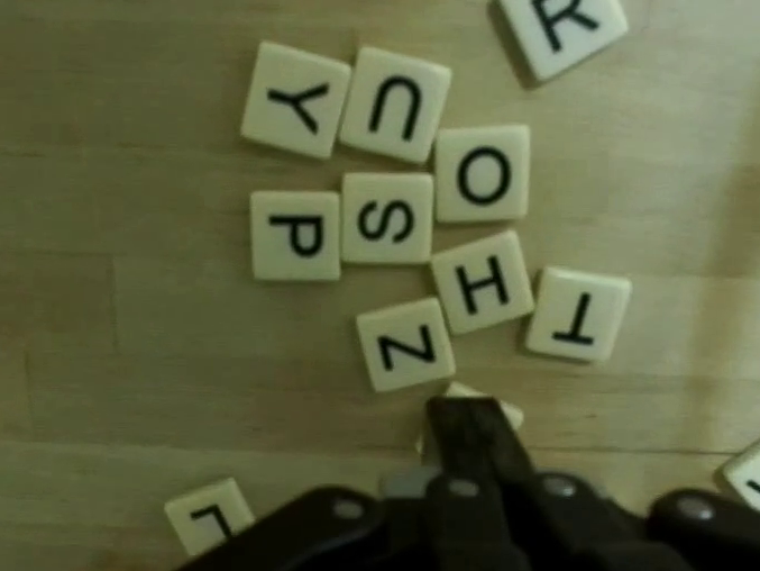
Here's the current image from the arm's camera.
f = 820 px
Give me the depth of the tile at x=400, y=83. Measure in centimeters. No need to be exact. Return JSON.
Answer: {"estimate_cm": 16}
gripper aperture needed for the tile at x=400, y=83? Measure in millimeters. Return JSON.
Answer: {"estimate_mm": 19}
